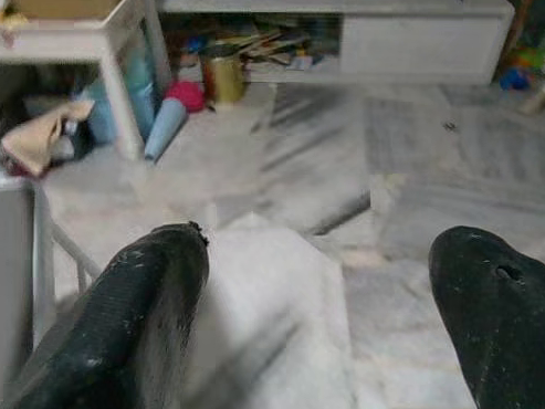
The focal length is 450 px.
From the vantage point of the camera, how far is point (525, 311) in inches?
2.53

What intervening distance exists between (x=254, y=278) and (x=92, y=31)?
26.97 inches

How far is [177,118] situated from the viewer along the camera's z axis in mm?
1415

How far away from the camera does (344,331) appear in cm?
89.8

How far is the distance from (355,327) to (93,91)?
0.917m

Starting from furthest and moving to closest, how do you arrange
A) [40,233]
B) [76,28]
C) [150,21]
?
[150,21], [76,28], [40,233]

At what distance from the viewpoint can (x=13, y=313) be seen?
0.493 meters

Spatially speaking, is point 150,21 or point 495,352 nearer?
point 495,352

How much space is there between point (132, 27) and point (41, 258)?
2.907ft

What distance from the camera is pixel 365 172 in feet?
4.126

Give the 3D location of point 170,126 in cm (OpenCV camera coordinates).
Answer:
(-30.6, -23.4, 138.6)

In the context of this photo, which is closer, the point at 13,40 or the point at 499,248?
the point at 499,248

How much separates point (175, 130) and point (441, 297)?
1.381 meters

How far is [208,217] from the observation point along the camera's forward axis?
1146mm

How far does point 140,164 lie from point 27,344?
35.34 inches

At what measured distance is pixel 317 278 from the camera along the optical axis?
995 millimetres

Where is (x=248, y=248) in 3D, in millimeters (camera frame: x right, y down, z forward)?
(-57, 104, 1065)

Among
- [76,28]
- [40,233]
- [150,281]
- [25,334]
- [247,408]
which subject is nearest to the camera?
[150,281]

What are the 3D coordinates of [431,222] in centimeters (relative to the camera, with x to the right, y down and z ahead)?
(39.7, 4.6, 110.7)

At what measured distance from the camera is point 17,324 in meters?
0.483

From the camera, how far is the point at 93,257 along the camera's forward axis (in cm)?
105.6
